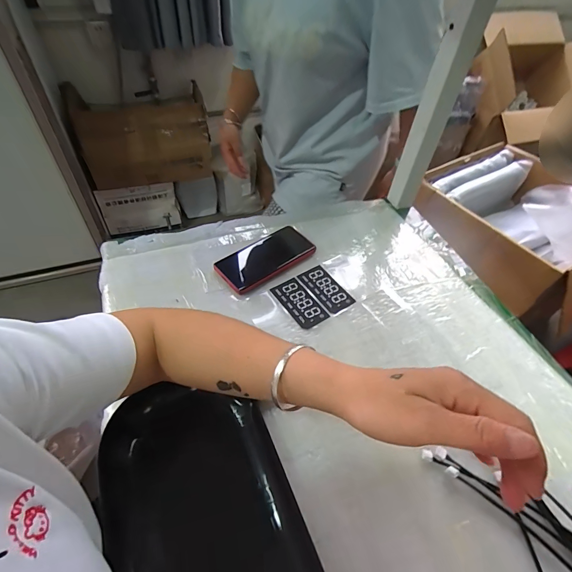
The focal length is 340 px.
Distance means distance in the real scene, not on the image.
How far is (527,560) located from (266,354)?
337mm

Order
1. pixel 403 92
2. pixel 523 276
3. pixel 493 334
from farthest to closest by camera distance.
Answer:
pixel 523 276
pixel 403 92
pixel 493 334

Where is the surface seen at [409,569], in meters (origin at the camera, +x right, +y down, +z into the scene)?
(0.118, 0.270, 0.326)

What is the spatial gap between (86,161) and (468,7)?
54.00 inches

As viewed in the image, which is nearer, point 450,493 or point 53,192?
point 450,493

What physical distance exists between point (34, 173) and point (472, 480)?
61.50 inches

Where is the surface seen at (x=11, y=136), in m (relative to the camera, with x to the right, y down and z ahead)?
(-0.908, -0.494, 1.138)

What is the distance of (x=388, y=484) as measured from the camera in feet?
1.21

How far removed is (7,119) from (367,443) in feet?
4.56

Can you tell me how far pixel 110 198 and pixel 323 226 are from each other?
4.069 ft

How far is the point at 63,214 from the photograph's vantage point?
4.644 feet

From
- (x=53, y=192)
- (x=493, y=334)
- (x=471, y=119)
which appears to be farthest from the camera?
(x=471, y=119)

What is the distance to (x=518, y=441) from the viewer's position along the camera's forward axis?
186mm

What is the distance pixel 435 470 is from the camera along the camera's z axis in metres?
0.38

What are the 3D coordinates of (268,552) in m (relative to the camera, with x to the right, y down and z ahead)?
(-0.019, 0.299, 0.386)

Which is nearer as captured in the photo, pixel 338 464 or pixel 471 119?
pixel 338 464

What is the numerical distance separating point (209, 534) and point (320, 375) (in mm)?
286

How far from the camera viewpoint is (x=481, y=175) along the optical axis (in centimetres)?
145.6

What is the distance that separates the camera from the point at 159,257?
56.2cm

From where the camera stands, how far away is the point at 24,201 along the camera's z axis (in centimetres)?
134.6

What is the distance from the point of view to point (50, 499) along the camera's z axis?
21.4cm

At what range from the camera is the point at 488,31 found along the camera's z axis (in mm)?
2065

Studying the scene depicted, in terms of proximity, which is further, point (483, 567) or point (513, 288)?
point (513, 288)
